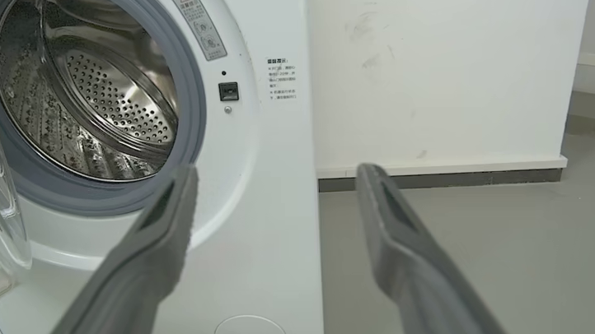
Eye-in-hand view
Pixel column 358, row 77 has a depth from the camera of 40.8 inches.
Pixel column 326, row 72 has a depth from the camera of 40.6 inches.
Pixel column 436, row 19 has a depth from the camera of 38.5 inches.
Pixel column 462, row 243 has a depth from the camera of 37.6 inches.
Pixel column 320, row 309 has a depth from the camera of 23.9 inches.
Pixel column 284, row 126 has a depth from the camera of 18.7 inches.
